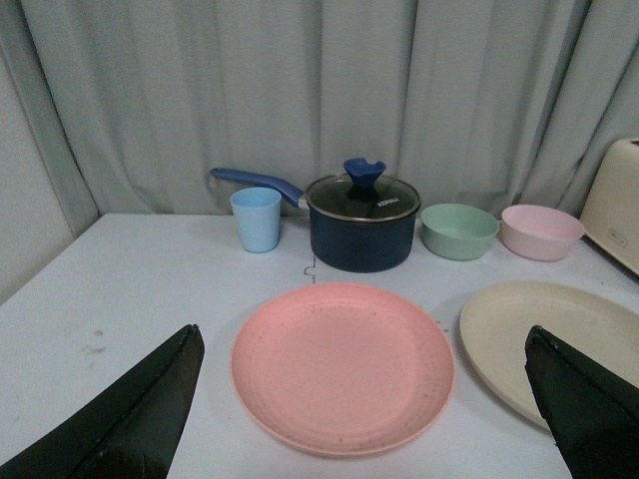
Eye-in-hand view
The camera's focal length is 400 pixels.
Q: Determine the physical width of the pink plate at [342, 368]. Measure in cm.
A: approximately 22 centimetres
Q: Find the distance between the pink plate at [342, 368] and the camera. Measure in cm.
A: approximately 42 centimetres
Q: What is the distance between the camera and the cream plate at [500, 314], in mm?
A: approximately 480 millimetres
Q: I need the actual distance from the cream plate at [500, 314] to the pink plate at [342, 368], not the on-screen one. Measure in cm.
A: approximately 21 centimetres
